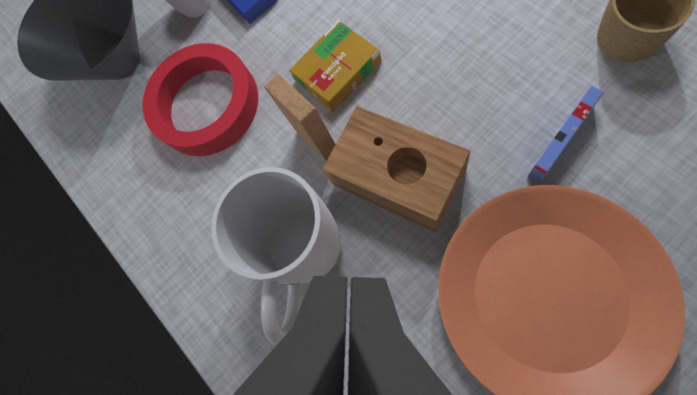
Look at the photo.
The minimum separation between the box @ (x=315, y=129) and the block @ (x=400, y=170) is 10 mm.
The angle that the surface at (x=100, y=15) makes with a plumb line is 31 deg.
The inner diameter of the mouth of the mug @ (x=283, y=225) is 67 mm.
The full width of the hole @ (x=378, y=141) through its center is 7 mm.
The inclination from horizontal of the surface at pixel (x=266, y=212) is 85 deg.
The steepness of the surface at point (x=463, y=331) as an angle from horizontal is 29 deg.
